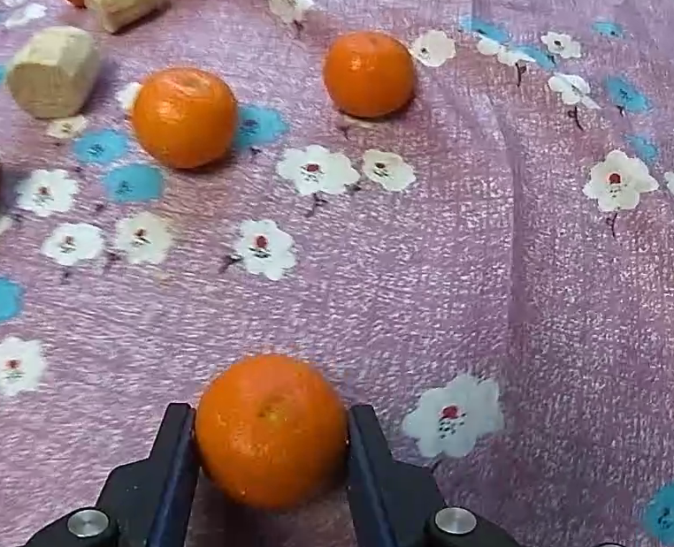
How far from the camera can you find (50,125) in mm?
192

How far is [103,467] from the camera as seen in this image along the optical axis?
12.1 cm

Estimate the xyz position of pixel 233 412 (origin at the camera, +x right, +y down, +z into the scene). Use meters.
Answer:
(-0.020, 0.027, 0.103)

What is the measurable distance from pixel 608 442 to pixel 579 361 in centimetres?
2.4

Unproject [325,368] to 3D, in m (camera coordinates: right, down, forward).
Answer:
(-0.003, 0.025, 0.139)

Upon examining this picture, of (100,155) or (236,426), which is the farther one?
(100,155)

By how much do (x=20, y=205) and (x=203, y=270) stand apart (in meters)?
0.077

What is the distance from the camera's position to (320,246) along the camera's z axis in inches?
6.33

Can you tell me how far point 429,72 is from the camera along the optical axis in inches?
7.76

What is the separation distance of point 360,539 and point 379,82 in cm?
14.2

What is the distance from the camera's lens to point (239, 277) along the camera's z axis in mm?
154

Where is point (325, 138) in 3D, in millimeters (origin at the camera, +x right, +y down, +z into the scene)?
(-4, -47, 186)

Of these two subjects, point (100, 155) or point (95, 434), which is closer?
point (95, 434)

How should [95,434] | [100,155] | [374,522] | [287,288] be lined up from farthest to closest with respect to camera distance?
[100,155] > [287,288] > [95,434] > [374,522]

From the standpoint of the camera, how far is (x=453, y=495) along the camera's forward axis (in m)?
0.118

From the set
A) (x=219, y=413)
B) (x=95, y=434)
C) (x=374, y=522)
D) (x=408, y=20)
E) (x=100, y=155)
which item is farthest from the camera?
(x=408, y=20)

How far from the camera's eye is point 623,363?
141 millimetres

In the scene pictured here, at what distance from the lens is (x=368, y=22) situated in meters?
0.222

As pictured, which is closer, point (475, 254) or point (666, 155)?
point (475, 254)

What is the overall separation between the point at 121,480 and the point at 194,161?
4.29 inches

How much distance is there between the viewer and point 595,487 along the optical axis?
0.122 m

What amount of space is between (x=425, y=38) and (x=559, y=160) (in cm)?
7.8

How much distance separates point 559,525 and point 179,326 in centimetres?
11.3
